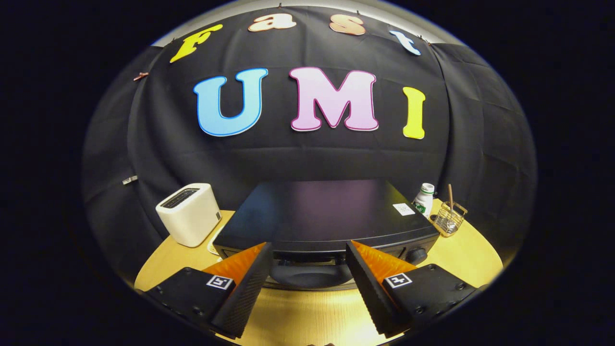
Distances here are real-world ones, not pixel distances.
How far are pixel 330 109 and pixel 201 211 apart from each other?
608 mm

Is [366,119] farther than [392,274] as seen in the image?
Yes

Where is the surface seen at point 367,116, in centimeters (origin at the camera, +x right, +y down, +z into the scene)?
(22.0, -28.8, 55.2)

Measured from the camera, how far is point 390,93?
0.521 meters

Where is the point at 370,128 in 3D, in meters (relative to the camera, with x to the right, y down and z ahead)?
(0.234, -0.234, 0.573)

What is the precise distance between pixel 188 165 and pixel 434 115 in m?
1.225

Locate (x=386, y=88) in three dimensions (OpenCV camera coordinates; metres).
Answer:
(0.317, -0.447, 0.509)

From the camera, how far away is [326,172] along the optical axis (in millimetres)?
621

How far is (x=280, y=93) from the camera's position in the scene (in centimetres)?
48.9

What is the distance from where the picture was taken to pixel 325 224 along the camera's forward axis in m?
0.210

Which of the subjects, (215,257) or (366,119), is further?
(366,119)

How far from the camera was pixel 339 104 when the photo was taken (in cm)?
52.7

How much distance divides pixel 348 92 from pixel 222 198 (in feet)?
2.379

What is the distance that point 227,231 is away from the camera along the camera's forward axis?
0.618 ft

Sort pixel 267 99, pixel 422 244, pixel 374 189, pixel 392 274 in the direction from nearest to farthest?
pixel 392 274, pixel 422 244, pixel 374 189, pixel 267 99

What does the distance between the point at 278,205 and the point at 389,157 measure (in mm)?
564

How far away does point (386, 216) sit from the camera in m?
0.216

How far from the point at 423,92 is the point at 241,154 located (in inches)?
36.17

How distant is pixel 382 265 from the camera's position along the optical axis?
87 millimetres

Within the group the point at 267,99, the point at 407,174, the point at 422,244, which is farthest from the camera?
the point at 407,174

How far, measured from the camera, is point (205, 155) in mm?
535

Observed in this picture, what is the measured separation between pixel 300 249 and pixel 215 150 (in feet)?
1.876

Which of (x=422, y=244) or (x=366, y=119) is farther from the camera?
(x=366, y=119)
